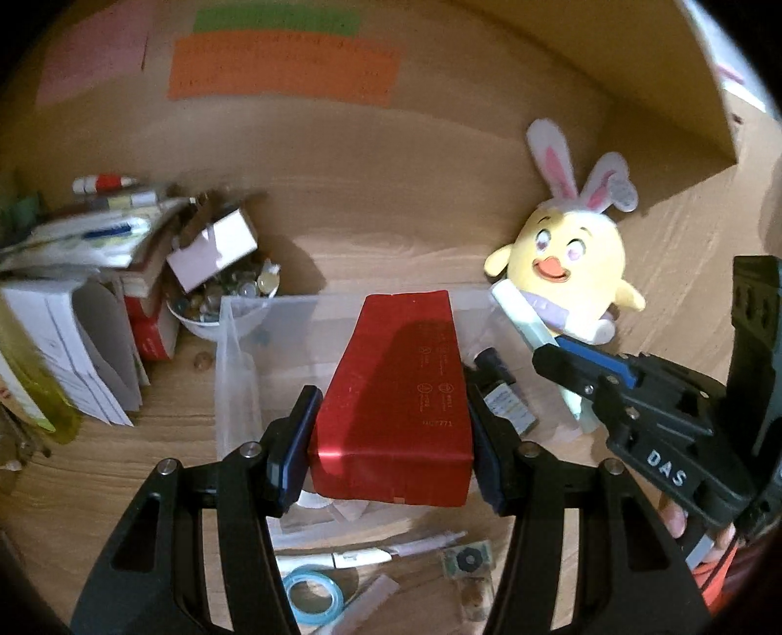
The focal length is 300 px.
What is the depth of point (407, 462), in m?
0.083
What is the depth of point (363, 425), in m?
0.094
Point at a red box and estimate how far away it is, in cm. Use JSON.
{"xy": [392, 437], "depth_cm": 8.9}
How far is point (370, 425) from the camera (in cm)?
9.4
